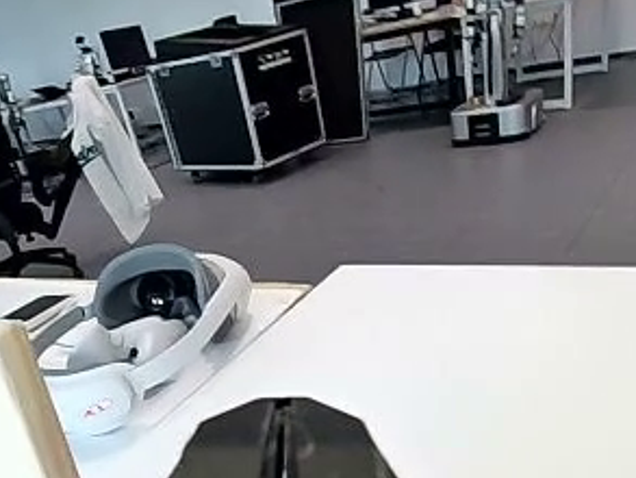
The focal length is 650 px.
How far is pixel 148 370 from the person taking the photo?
1.932ft

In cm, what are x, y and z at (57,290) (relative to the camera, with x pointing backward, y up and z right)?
(-100.8, -7.8, -40.7)

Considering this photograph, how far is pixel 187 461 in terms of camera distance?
74mm

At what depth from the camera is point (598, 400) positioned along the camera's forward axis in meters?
0.498

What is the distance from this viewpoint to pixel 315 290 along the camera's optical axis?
0.807m

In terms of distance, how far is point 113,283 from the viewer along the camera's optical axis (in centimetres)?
76.4

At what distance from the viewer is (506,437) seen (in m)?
0.475

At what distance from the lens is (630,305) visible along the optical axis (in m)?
0.623

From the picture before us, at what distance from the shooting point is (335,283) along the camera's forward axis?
81.7 cm

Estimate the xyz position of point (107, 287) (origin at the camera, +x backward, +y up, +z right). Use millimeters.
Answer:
(-760, -56, -247)

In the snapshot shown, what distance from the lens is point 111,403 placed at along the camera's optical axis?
1.850 feet

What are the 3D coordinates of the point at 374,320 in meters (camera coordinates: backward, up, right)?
(-0.698, -0.087, 0.060)
